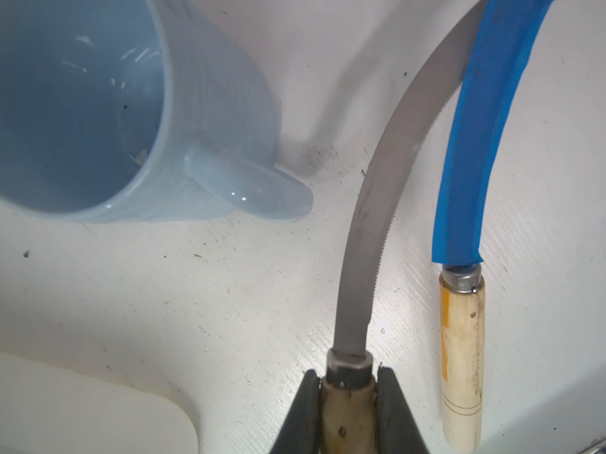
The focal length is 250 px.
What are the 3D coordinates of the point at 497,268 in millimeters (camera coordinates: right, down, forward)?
(120, 24, 144)

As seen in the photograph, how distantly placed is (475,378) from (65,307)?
0.26 meters

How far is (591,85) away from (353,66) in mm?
128

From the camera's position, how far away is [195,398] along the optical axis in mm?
191

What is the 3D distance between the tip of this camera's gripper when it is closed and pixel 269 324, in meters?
0.09

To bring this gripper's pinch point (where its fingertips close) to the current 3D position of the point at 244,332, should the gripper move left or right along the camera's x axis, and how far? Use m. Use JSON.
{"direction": "left", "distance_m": 0.054}

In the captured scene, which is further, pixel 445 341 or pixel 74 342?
pixel 74 342

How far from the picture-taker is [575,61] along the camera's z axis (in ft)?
0.40

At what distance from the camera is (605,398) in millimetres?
143

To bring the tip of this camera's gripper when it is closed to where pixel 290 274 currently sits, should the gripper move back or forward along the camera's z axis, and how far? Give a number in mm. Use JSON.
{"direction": "forward", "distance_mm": 72}

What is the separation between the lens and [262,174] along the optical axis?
0.10 meters

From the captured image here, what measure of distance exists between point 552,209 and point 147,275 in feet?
0.84

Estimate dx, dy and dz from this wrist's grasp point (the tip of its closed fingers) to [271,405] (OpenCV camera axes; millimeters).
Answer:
(-37, 66, 90)

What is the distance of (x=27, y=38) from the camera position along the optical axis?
0.352 ft

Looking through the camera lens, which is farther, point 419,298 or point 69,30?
point 419,298

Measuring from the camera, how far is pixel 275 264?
0.539 ft

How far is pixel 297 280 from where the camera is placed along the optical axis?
0.16 meters

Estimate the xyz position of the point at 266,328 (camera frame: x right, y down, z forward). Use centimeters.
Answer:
(-2.3, 6.4, 17.3)

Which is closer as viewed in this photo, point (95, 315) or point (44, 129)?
point (44, 129)

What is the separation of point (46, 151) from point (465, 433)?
0.25 meters

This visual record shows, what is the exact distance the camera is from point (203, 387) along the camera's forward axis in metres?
0.19

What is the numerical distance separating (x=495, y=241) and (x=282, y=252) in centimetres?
13.1

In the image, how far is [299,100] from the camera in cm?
15.1

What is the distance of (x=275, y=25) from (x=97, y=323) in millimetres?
214

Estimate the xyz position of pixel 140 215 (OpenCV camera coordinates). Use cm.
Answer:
(-5.9, -0.4, 10.1)
